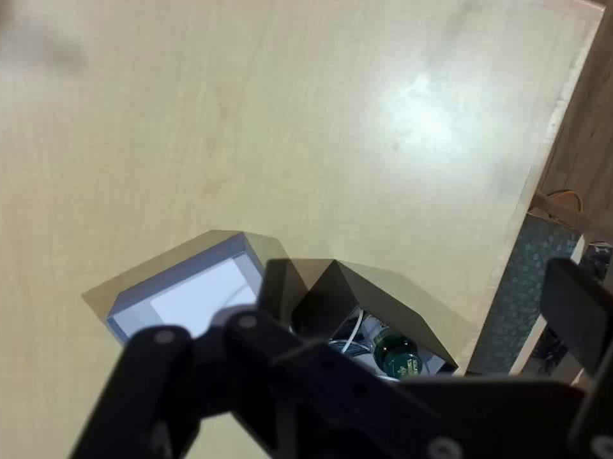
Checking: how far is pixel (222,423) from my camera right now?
618 millimeters
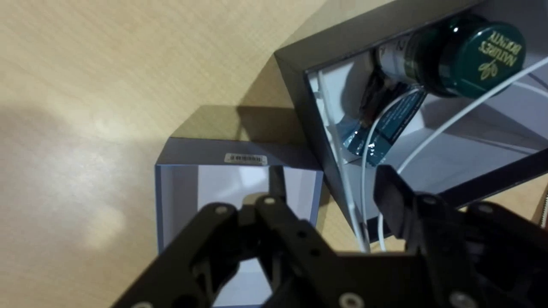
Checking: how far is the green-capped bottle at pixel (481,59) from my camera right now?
165 millimeters
